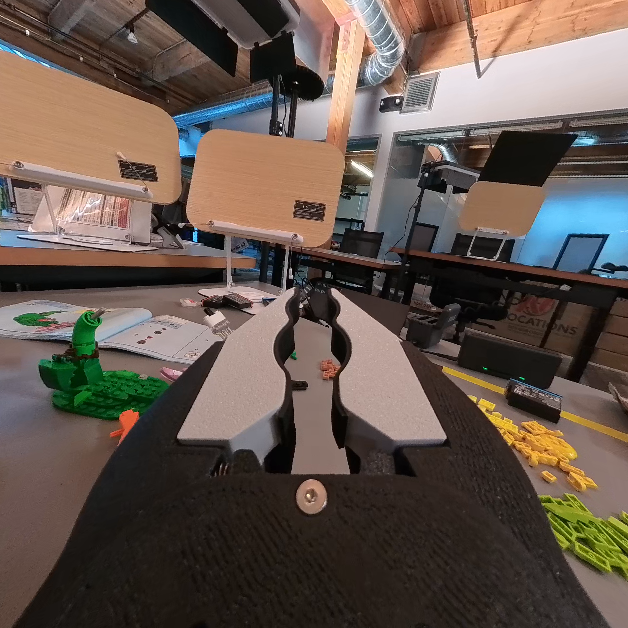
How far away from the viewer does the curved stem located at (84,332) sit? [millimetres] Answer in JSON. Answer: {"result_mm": 229}
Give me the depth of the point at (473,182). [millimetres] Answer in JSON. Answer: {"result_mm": 1500}
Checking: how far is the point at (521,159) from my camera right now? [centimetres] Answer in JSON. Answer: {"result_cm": 119.4}
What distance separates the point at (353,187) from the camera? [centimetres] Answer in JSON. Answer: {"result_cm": 464.1}
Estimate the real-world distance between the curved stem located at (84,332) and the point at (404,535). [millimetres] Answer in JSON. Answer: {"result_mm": 284}
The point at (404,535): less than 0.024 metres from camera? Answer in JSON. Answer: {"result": false}
